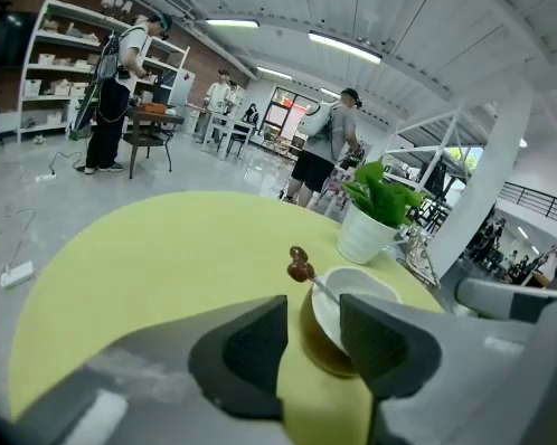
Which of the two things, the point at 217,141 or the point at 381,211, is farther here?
the point at 217,141

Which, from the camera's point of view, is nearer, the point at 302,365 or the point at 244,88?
the point at 302,365

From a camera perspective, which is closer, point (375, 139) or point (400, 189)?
point (400, 189)

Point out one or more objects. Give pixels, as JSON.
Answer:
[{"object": "cup", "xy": [333, 319]}]

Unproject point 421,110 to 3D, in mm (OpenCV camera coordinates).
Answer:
(2827, -2306, 2233)

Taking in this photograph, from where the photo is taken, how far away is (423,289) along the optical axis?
0.909 feet

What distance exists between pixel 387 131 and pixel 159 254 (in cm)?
490.8

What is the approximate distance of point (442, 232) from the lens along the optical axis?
3.736ft

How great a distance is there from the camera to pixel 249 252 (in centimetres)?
26.3

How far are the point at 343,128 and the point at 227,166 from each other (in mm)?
1950

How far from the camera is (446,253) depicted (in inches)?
42.25

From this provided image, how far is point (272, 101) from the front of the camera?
376.2cm

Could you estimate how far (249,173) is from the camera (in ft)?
9.00

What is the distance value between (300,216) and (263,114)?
4.57m

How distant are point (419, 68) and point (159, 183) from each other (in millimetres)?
3646

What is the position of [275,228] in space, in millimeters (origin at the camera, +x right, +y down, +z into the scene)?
(-6, 12, 334)

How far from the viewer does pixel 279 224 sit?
0.35m

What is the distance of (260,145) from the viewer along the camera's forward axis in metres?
4.23
